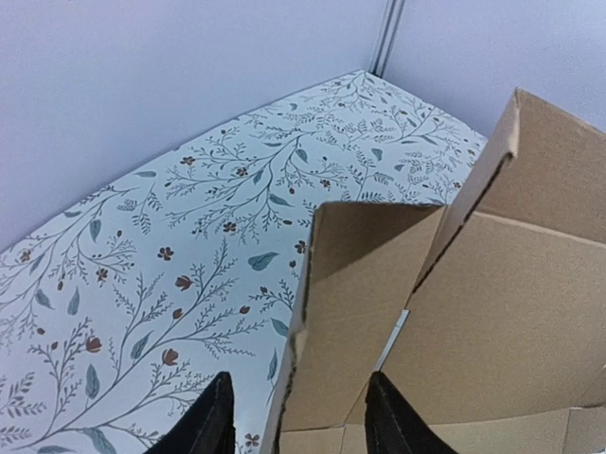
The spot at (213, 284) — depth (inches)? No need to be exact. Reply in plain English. The depth at the spot at (213, 284) is 12 inches.
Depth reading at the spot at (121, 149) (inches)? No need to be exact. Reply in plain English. The estimated depth of the spot at (121, 149) from the camera is 14 inches.
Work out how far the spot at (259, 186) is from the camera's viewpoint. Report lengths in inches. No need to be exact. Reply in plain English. The spot at (259, 186) appears at a camera distance of 15 inches.
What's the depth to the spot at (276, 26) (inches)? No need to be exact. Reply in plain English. The camera is separated from the spot at (276, 26) by 17 inches.
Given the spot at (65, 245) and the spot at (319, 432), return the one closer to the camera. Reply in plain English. Looking at the spot at (65, 245) and the spot at (319, 432), what sits nearer the lens is the spot at (319, 432).
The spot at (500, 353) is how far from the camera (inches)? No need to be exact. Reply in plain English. The spot at (500, 353) sits 6 inches from the camera.
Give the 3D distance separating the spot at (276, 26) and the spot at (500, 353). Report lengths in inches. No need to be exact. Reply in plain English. A straight line from the spot at (276, 26) to the spot at (500, 353) would be 19 inches long.
